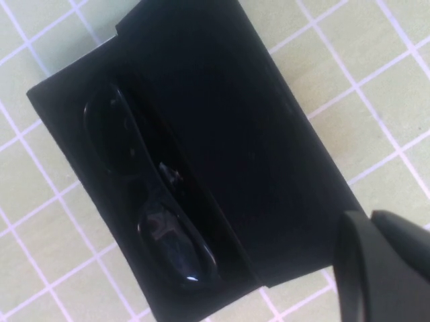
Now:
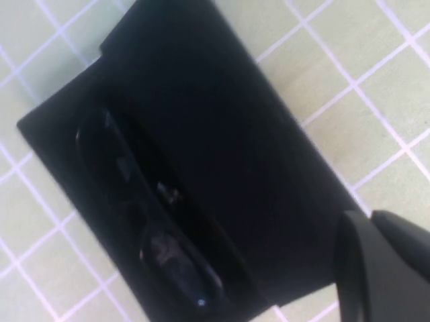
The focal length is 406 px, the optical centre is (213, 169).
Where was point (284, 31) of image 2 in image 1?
[294, 29]
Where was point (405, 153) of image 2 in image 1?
[398, 156]
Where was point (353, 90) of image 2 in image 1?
[354, 91]
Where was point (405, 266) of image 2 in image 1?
on the gripper
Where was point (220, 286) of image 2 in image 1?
[215, 264]
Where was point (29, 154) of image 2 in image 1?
[35, 124]
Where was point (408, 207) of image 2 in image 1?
[396, 207]
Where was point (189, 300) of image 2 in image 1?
[181, 276]
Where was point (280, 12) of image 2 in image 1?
[292, 10]
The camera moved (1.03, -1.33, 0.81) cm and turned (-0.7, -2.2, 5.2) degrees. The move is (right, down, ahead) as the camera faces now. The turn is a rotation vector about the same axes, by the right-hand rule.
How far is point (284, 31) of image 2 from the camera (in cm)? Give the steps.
Match in image 1: (294, 29)
Lens distortion: small
Corrected for the turn = (294, 29) rotated by (0.7, 2.2, -5.2) degrees = (297, 15)
Parallax in y = 15 - 31 = -16 px
Pixels from centre = 15 - 169 = -154 px
Depth = (focal length * move down - pixels from centre * move ahead) / parallax = (406 * (-1.33) - (-154) * 0.81) / (-16) = (-539.98 - (-124.74)) / (-16) = -415.24 / (-16) = 26.0 cm
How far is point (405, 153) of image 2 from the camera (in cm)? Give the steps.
Match in image 1: (398, 156)
Lens distortion: small
Corrected for the turn = (398, 156) rotated by (0.7, 2.2, -5.2) degrees = (415, 133)
Parallax in y = 133 - 153 = -20 px
Pixels from centre = 133 - 169 = -36 px
Depth = (focal length * move down - pixels from centre * move ahead) / parallax = (406 * (-1.33) - (-36) * 0.81) / (-20) = (-539.98 - (-29.16)) / (-20) = -510.82 / (-20) = 25.5 cm
